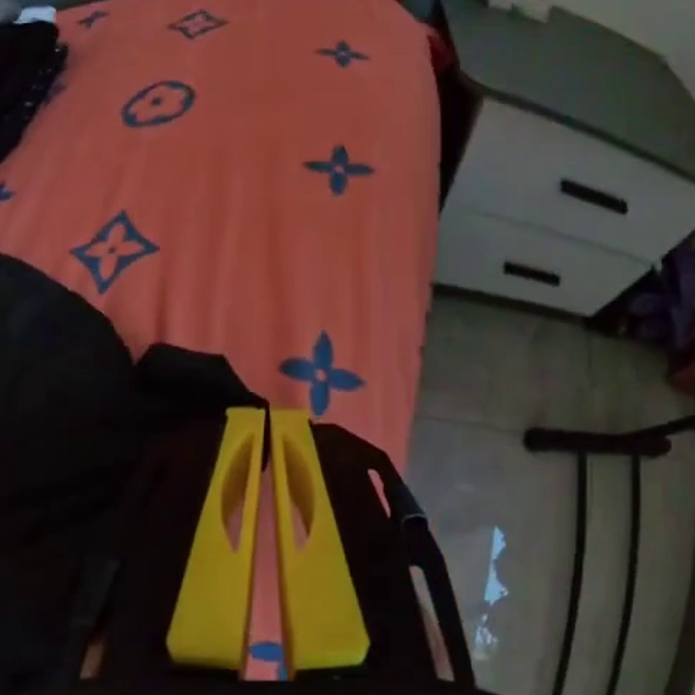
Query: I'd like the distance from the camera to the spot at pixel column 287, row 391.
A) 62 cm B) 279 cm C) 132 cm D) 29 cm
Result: D
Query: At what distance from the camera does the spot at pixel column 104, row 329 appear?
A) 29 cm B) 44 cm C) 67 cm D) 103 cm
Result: A
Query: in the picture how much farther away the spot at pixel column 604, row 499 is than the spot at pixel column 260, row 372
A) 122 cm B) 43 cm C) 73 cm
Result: C
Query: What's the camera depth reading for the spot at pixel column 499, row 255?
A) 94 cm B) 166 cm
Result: A
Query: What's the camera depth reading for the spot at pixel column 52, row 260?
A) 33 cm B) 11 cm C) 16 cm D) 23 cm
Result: A
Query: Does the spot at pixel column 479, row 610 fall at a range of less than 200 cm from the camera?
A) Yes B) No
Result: A
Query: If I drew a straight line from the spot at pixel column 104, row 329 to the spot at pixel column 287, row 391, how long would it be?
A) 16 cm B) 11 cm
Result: A
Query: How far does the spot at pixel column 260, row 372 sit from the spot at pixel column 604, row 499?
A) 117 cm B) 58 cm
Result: A
